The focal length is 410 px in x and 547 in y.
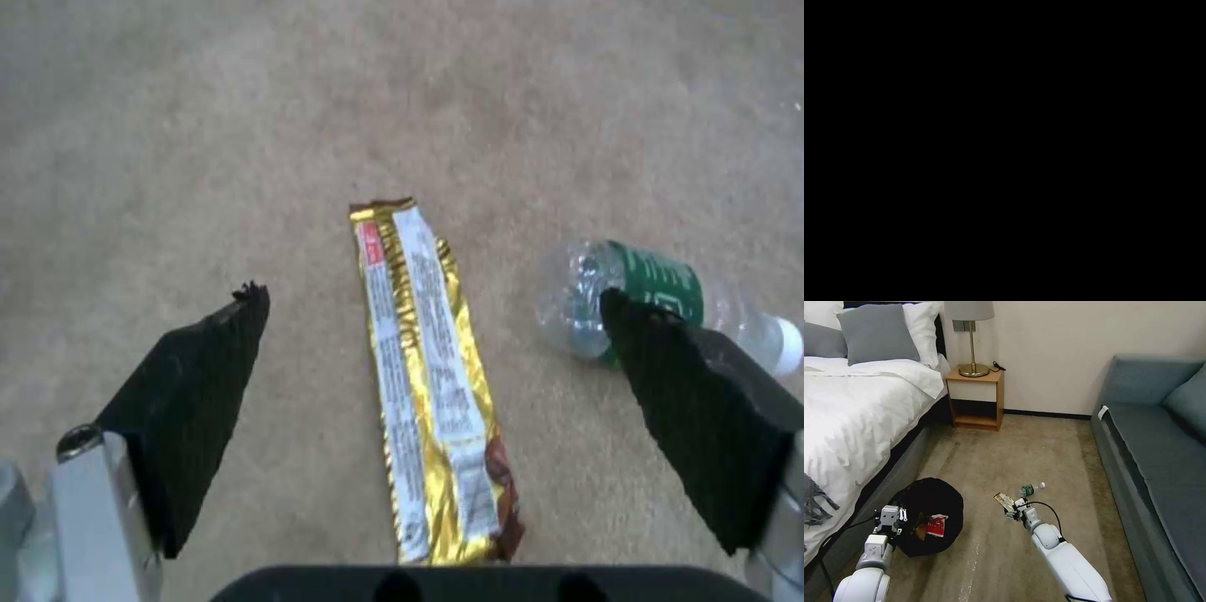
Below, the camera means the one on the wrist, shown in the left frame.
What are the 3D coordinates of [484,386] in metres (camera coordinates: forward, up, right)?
(0.253, -0.040, 0.050)

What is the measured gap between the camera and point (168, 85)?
1.107 feet

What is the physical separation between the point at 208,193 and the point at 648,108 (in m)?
0.458

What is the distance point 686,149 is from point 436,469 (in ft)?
1.309

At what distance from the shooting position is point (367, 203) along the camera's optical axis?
0.313 meters

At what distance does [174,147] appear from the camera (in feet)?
1.007

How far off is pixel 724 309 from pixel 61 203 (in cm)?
43.5

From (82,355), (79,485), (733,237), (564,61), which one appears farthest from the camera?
(564,61)

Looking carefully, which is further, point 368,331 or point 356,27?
point 356,27

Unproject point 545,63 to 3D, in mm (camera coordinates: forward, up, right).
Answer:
(462, 203, 161)

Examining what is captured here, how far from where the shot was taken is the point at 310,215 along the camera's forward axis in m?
0.299

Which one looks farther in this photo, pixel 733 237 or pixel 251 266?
pixel 733 237

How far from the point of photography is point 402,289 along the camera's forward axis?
268mm

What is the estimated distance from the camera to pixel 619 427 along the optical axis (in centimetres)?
26.1

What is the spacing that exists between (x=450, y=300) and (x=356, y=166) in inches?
4.73

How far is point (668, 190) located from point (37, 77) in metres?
0.545

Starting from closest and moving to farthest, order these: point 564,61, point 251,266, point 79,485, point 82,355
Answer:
point 79,485
point 82,355
point 251,266
point 564,61

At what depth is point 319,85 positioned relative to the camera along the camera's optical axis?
37.2cm

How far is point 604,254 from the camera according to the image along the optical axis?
0.814 feet

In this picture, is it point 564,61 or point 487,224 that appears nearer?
point 487,224

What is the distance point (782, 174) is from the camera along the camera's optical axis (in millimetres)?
437

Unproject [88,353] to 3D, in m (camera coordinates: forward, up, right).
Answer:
(0.226, -0.022, -0.176)

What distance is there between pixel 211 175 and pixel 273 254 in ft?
0.243
